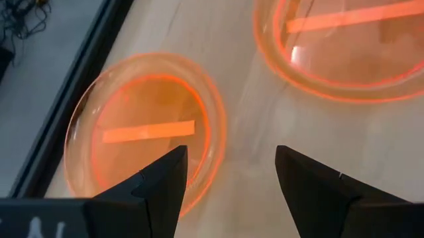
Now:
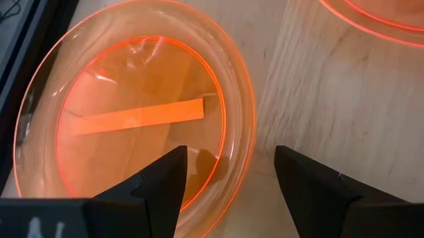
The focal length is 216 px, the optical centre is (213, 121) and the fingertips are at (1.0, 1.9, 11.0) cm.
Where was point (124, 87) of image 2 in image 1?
[140, 109]
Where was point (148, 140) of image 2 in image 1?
[154, 148]
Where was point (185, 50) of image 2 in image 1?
[183, 86]
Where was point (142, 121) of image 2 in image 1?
[151, 134]
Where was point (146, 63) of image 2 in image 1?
[157, 93]
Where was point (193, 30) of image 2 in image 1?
[189, 74]
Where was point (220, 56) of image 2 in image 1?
[205, 92]
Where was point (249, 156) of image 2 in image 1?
[220, 162]
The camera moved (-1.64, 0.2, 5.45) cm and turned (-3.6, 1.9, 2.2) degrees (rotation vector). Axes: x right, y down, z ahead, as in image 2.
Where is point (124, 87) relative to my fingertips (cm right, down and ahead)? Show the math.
Match in image 1: (140, 109)
Lens distortion: small, but the point shifts too little to triangulate reliably
Depth ~ 13.7 cm
Right of the camera = (x - centre x) * depth / focal length = (124 - 213) * 13.7 / 216 = -5.6 cm
Down from the camera = (y - centre y) * depth / focal length = (87 - 121) * 13.7 / 216 = -2.2 cm
Offset = (right, down, depth) - fingertips = (-5.6, -2.2, 13.7) - (1.0, 1.9, 11.0) = (-6.6, -4.1, 2.7) cm
Is that point where the fingertips would close? no
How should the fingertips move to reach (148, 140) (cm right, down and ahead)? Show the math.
Match in image 1: (154, 148)
Lens distortion: small
With the camera's turn undone = (154, 148) rotated by (3.6, -1.9, -2.2) degrees = (147, 137)
Disparity in y = 137 - 140 = -3 px, too small to triangulate
Depth ~ 12.5 cm
Right of the camera = (x - centre x) * depth / focal length = (148 - 213) * 12.5 / 216 = -3.8 cm
Down from the camera = (y - centre y) * depth / focal length = (140 - 121) * 12.5 / 216 = 1.1 cm
Offset = (right, down, depth) - fingertips = (-3.8, 1.1, 12.5) - (1.0, 1.9, 11.0) = (-4.8, -0.8, 1.5) cm
Is that point where the fingertips would close? no
